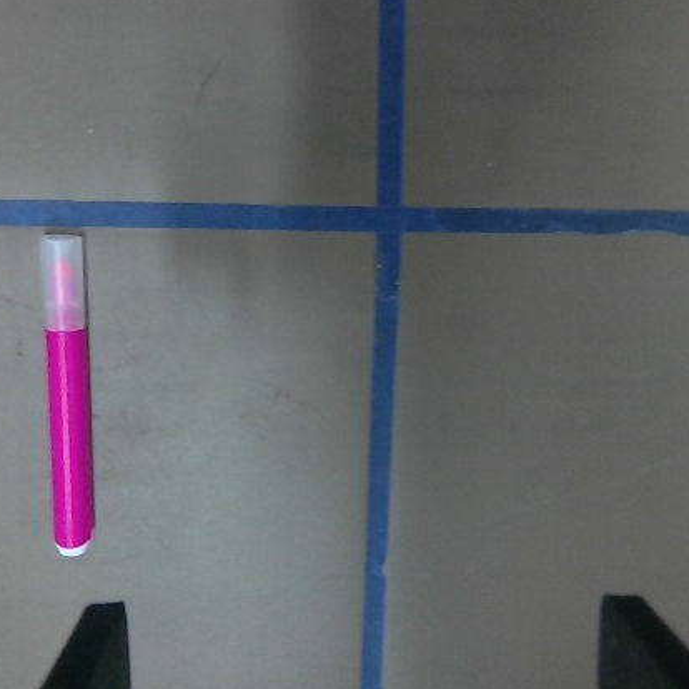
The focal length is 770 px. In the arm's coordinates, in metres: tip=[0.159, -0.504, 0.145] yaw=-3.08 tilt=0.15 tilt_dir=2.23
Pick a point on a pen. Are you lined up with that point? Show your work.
Pen: pixel (59, 248)
Spot straight below the gripper: (297, 384)
Gap right in the picture ≈ -0.090 m
Gap up in the picture ≈ 0.061 m
Picture right, in the arm's axes = (cos(yaw), sin(yaw)) = (cos(-3.08), sin(-3.08)) = (-0.998, -0.062)
Picture up, in the arm's axes = (-sin(yaw), cos(yaw)) = (0.062, -0.998)
Move = gap right × picture right + gap up × picture up = -0.090 × (-0.998, -0.062) + 0.061 × (0.062, -0.998) = (0.094, -0.055) m
Goal = tip + move = (0.159, -0.504) + (0.094, -0.055) = (0.253, -0.559) m
Length of the move = √(0.094² + (-0.055)²) = 0.109 m
Lined up (within 0.02 m)? 0.109 ≥ 0.02, so no
